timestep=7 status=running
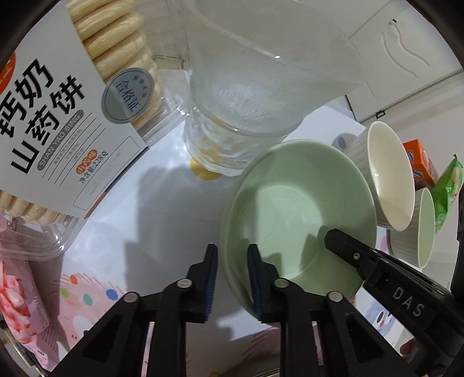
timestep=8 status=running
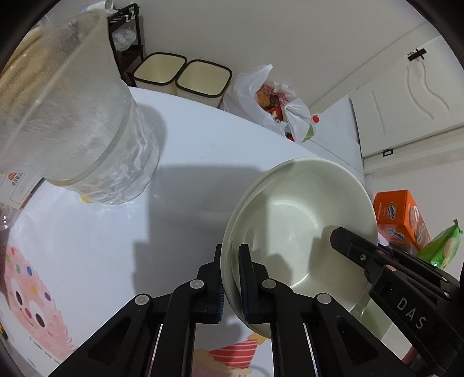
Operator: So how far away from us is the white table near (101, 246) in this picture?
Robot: Approximately 0.113 metres
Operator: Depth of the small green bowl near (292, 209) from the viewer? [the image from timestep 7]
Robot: Approximately 0.142 metres
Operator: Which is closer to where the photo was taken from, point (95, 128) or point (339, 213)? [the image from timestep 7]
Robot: Point (95, 128)
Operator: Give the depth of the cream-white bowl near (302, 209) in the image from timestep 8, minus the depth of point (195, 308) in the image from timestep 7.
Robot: 0.076 metres
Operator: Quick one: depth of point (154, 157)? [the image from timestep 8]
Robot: Approximately 0.125 metres
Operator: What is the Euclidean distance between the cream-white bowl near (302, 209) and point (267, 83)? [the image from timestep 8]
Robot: Approximately 0.760 metres
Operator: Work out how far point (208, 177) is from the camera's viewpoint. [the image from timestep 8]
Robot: Approximately 0.138 metres
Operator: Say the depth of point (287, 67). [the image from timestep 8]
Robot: Approximately 0.550 metres
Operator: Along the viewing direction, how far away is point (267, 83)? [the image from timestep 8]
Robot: Approximately 0.660 metres
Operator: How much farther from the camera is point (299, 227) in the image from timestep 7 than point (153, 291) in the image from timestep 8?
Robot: 0.022 metres
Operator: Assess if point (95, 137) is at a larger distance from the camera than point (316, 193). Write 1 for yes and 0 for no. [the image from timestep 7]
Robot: 0
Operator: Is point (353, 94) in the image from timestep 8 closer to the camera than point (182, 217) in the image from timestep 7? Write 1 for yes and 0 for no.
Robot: 0
